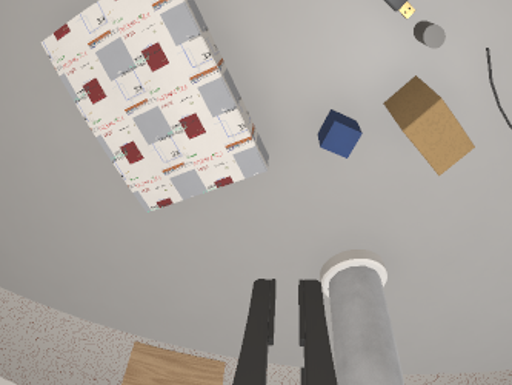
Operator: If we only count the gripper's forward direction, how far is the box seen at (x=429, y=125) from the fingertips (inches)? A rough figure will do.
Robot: Ignoring sideways offset, the box seen at (x=429, y=125) is ahead of the fingertips along the gripper's axis by 7 in.
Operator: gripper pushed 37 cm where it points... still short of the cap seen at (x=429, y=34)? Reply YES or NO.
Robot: NO
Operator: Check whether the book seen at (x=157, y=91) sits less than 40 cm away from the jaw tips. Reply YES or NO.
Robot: YES
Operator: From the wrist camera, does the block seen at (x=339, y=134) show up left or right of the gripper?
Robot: To reach the block seen at (x=339, y=134), the hand has to go right.
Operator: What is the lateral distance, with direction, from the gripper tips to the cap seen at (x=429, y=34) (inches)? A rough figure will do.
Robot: The side-to-side move that centers the gripper on the cap seen at (x=429, y=34) is 5 in right.
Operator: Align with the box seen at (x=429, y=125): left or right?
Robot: Relative to the end effector, the box seen at (x=429, y=125) falls on the right.
